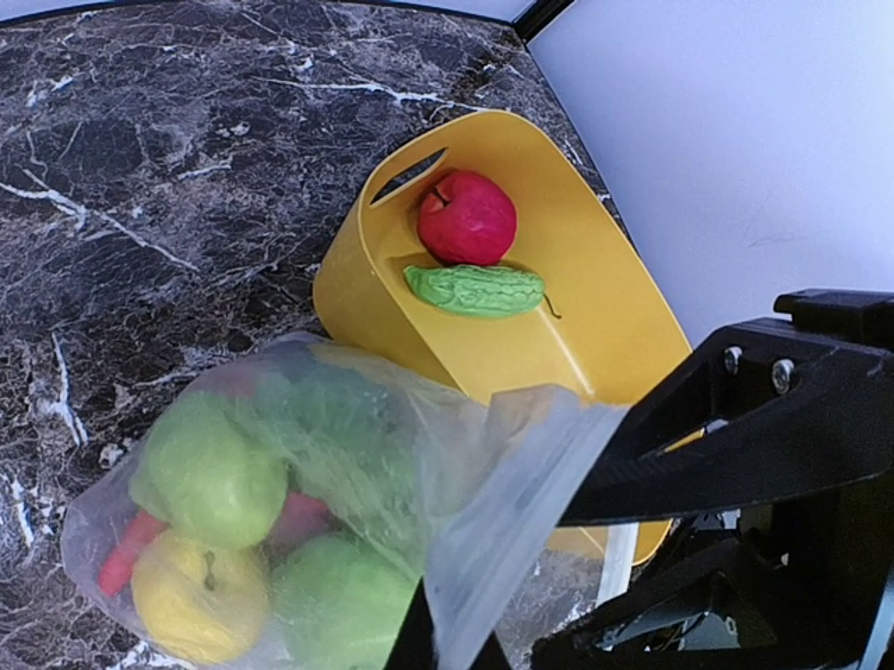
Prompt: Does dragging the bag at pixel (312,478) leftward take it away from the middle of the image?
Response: yes

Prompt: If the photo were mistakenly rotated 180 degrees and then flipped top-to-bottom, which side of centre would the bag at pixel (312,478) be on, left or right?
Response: right

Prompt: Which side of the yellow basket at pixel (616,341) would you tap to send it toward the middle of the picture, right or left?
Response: right

